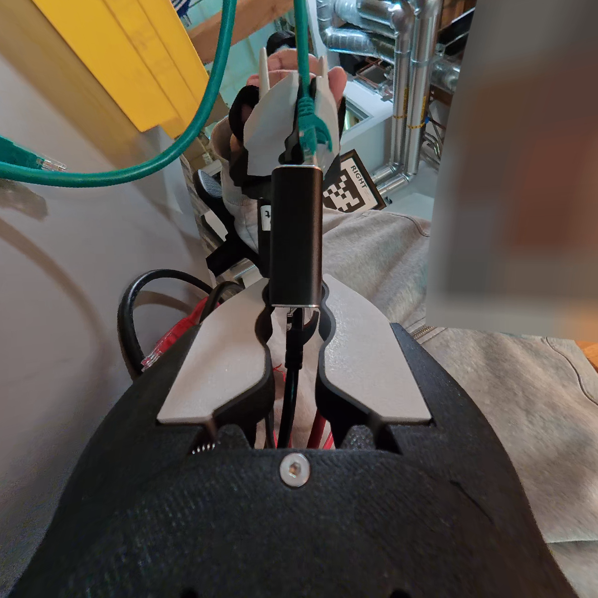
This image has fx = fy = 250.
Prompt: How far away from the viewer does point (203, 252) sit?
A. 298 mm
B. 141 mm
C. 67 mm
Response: A

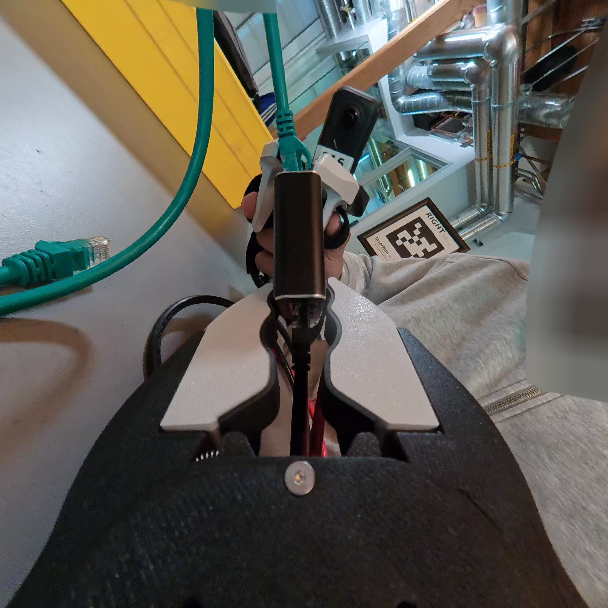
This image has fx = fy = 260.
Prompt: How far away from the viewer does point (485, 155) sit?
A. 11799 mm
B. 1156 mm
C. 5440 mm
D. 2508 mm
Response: D

